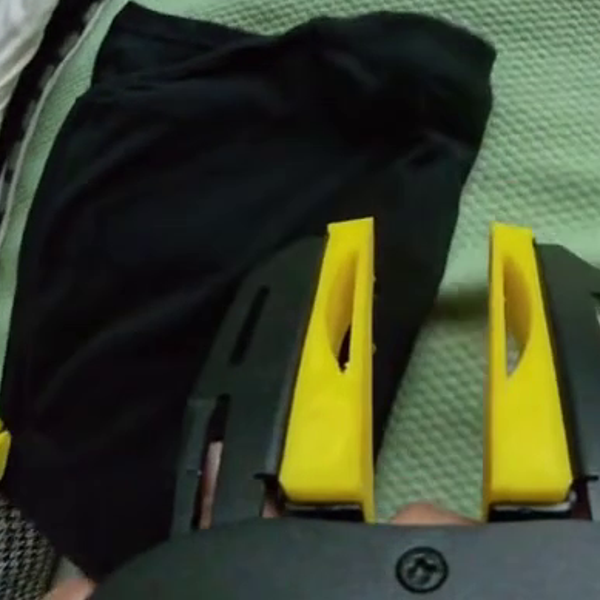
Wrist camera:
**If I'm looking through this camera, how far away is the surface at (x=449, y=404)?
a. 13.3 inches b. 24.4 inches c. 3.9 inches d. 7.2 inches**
d

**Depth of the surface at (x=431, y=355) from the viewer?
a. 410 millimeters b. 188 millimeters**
b

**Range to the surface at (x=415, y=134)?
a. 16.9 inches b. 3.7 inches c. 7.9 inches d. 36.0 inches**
c

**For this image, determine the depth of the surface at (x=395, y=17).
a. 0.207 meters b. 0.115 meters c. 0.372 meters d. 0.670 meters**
a

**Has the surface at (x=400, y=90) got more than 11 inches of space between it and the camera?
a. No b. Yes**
a

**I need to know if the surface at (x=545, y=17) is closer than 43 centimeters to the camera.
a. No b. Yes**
b

